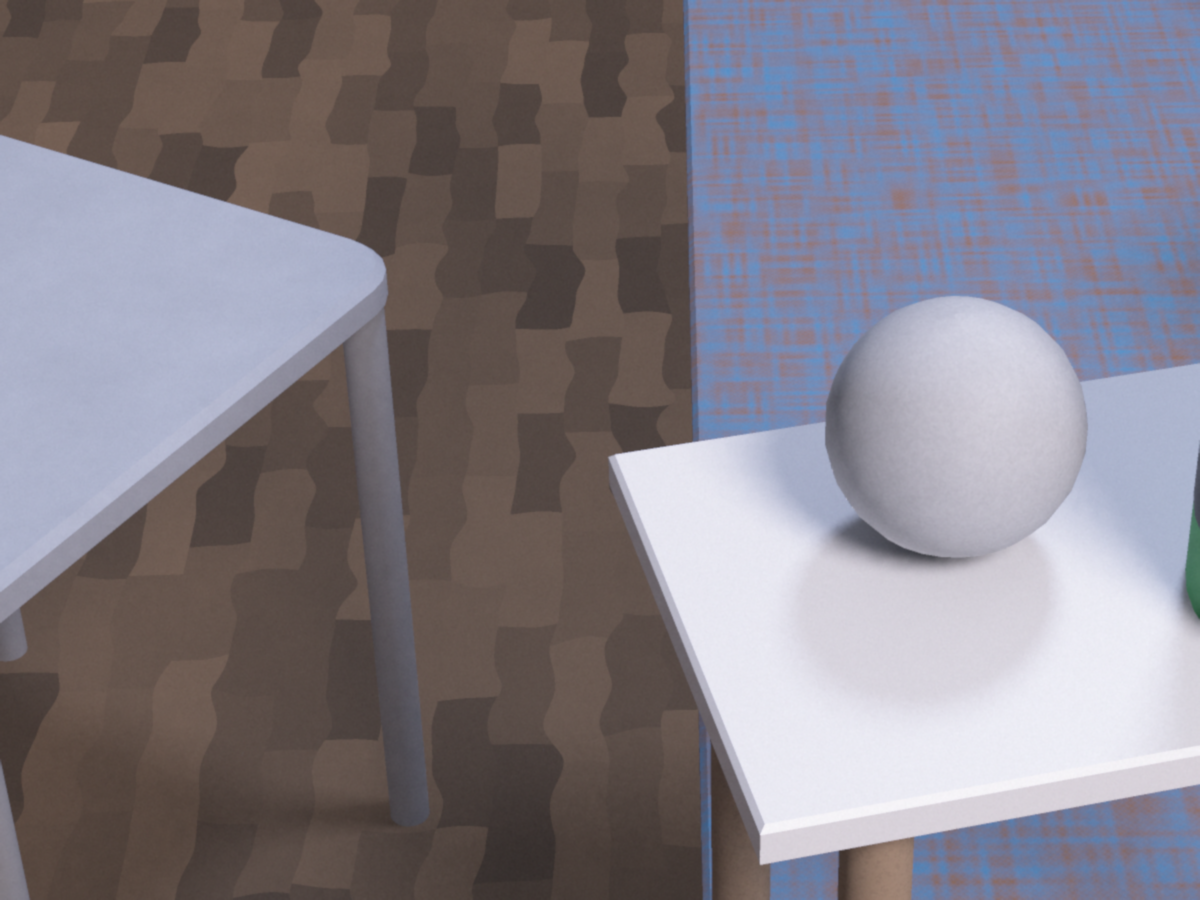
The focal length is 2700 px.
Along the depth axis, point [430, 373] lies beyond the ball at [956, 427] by 6.5 feet.
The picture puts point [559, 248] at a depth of 8.5 feet.
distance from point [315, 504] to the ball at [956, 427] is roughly 6.1 feet
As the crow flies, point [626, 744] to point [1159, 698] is 5.2 feet.
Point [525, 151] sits 9.0 feet from the camera.
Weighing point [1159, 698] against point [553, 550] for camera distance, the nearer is point [1159, 698].
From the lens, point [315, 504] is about 7.4 feet away.
